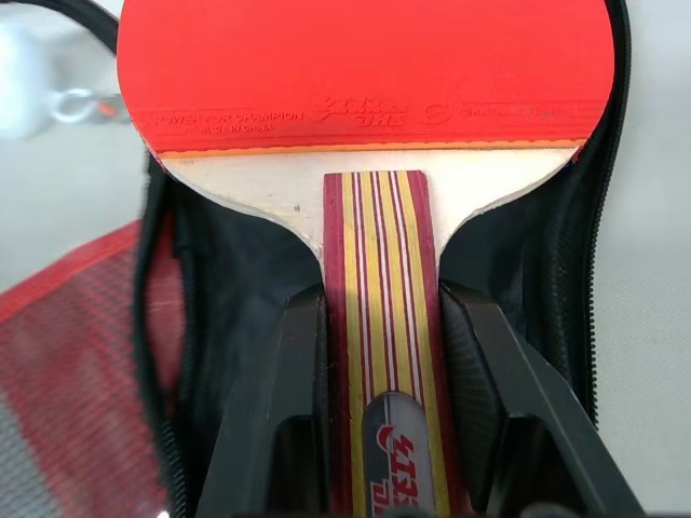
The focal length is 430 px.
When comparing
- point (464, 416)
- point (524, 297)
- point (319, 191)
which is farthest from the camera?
point (524, 297)

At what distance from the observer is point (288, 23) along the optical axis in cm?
11.7

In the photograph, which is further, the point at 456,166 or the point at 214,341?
the point at 214,341

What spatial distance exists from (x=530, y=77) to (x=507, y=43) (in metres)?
0.011

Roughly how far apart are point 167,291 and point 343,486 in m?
0.110

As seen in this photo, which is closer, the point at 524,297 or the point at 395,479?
the point at 395,479

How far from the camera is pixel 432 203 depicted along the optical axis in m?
0.104

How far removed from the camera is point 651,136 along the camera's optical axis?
146 millimetres

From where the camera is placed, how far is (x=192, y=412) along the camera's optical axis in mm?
142

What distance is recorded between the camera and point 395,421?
0.076 m

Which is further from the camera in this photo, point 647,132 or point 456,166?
point 647,132

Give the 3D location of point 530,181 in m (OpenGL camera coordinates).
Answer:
(0.049, 0.020, -0.109)

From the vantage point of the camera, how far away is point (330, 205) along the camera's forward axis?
10.1 cm

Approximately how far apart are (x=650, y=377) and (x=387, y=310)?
0.094 metres

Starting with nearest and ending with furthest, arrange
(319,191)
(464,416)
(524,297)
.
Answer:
(464,416) → (319,191) → (524,297)

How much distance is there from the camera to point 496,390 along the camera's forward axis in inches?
2.41

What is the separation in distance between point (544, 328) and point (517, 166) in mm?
54

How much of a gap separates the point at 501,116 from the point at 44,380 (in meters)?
0.181

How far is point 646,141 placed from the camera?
14.5 cm

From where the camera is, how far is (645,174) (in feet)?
0.466

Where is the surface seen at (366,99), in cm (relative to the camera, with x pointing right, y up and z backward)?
(0.7, 4.2, -11.3)

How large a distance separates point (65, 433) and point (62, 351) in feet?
0.098

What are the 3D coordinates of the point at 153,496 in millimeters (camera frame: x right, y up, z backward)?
(-59, -75, -133)
